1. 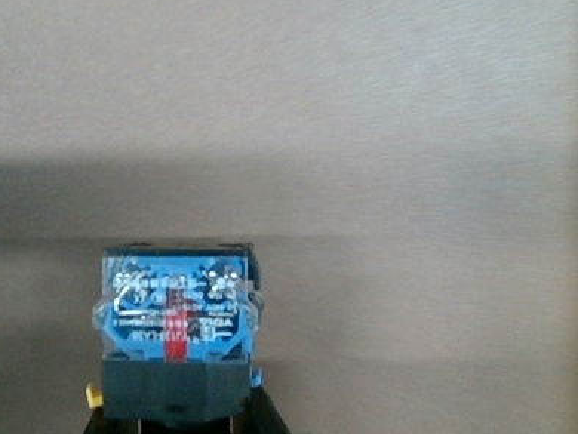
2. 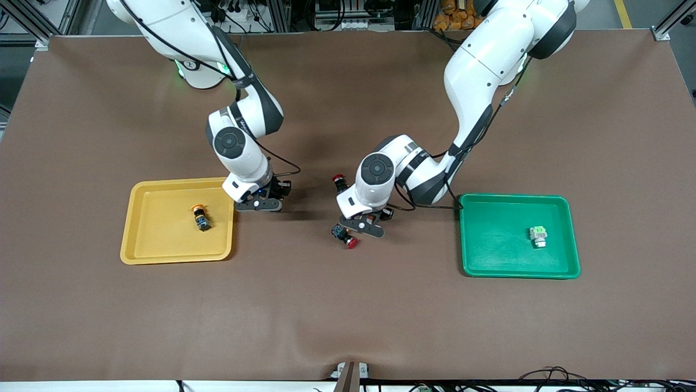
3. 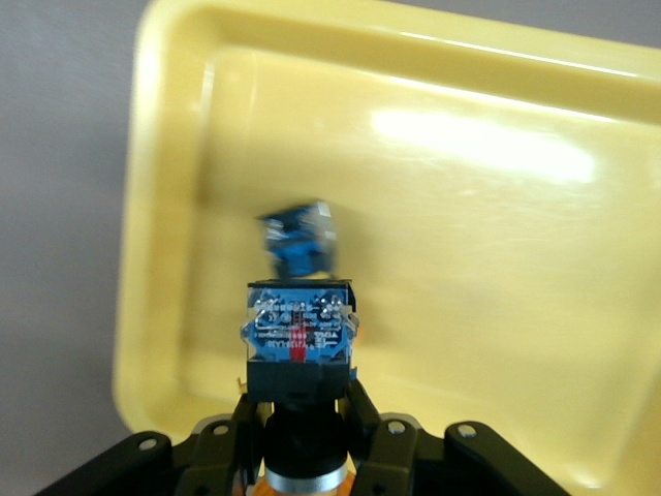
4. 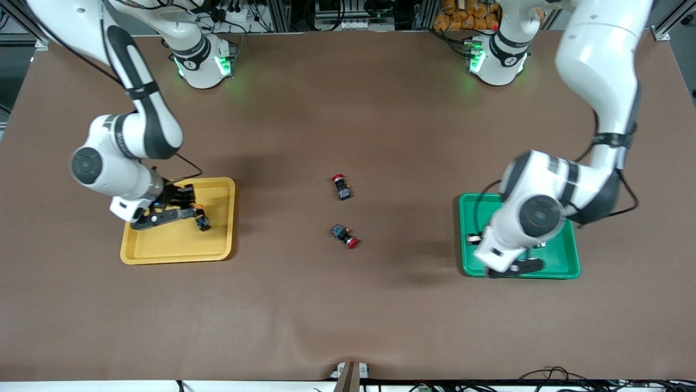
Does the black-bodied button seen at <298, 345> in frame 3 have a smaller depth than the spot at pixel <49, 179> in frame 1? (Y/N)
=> Y
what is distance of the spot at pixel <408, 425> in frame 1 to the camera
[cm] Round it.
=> around 19 cm
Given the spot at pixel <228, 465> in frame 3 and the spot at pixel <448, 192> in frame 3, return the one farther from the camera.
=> the spot at pixel <448, 192> in frame 3
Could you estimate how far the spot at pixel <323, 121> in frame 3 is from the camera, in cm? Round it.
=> around 22 cm
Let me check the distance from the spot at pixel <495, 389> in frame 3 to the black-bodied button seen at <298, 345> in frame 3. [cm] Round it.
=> around 17 cm
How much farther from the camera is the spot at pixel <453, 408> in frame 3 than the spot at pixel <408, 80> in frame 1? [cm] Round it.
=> 7 cm
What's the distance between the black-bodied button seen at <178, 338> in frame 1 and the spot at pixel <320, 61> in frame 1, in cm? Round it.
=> around 9 cm
